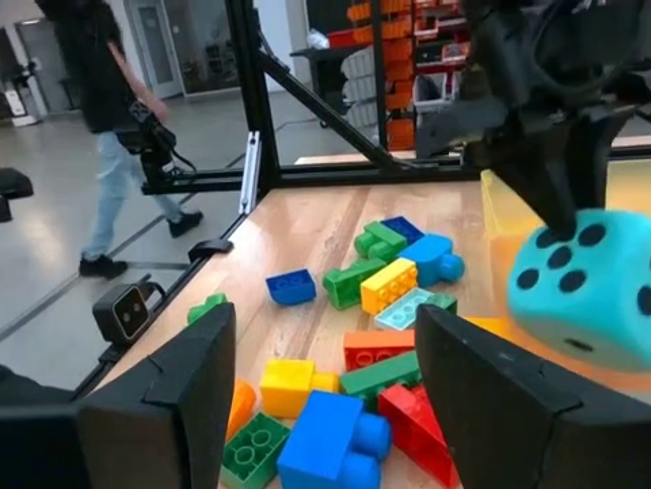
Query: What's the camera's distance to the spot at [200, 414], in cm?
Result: 7.1
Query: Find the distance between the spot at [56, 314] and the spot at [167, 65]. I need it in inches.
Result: 160.2
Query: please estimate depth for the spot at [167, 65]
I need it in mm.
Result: 5196
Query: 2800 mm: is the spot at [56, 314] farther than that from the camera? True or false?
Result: False
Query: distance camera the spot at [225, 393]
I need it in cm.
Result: 8.8
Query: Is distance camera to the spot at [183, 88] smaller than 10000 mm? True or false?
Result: True
